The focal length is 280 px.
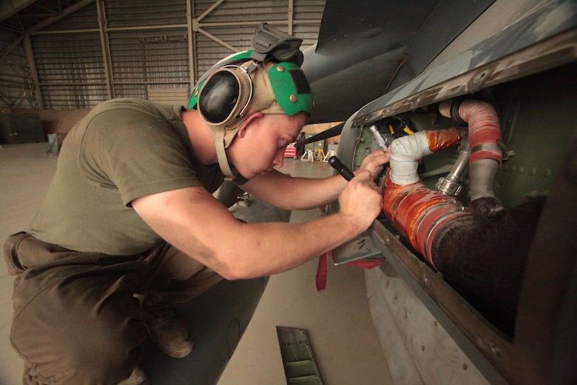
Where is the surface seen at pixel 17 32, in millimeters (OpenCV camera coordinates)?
(-9386, -5545, 9852)

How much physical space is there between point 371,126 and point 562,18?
711 mm

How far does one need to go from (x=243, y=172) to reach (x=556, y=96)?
813mm

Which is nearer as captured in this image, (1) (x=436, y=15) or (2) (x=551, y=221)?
(2) (x=551, y=221)

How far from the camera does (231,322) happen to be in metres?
1.20

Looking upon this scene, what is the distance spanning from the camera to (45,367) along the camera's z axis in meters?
0.71

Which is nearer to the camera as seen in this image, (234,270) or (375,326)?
(234,270)

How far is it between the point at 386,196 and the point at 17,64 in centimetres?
1412

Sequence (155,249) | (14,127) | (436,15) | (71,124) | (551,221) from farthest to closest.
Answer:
(71,124), (14,127), (436,15), (155,249), (551,221)

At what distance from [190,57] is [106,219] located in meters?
10.0

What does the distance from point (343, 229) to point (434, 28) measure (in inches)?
43.4

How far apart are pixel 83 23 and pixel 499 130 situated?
1333 cm

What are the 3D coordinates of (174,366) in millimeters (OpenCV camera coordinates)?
(-369, 563, 919)

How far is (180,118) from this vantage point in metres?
0.96

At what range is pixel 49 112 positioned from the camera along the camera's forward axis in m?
9.72

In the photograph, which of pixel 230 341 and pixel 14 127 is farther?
pixel 14 127

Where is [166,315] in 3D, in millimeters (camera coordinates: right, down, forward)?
(-420, 423, 977)

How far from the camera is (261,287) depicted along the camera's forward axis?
1495mm

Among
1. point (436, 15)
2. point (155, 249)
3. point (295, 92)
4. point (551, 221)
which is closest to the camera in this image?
point (551, 221)

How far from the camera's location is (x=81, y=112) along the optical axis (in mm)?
9859

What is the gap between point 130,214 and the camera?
2.83ft

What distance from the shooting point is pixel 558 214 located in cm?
28

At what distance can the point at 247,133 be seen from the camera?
0.89 metres
